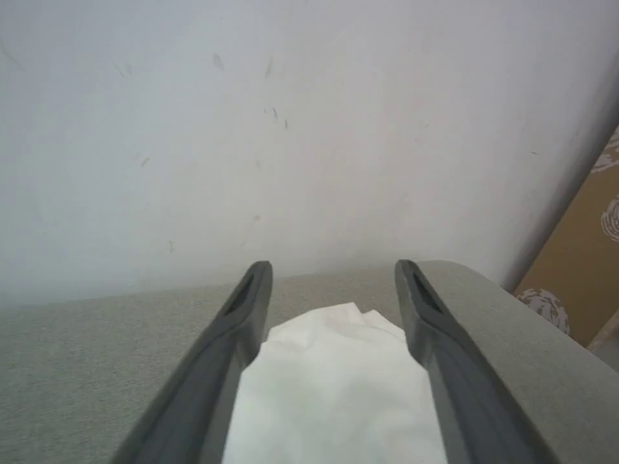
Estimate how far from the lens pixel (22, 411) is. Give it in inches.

9.3 in

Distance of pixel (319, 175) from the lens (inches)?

19.9 in

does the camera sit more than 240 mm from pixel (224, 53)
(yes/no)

yes

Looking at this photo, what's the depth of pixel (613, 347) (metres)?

1.024 m

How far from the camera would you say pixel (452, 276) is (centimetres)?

55.6 cm

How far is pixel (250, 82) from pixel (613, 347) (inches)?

57.8 in

